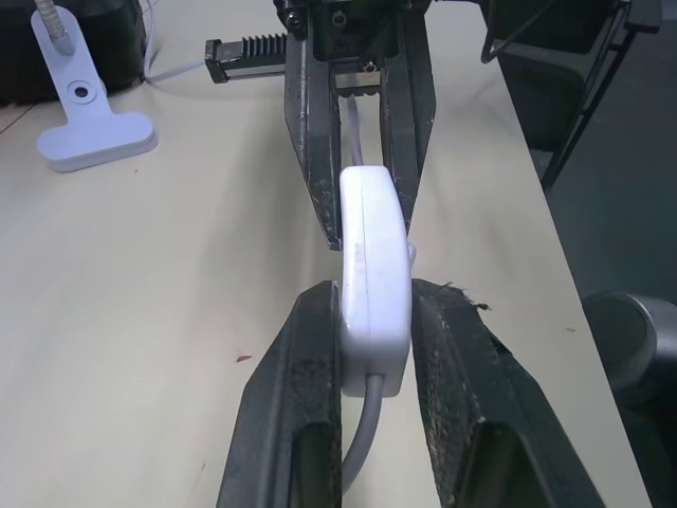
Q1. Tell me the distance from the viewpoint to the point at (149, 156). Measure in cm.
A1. 28.8

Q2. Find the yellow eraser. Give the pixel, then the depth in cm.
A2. Yellow eraser not visible.

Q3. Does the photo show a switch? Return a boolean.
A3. True

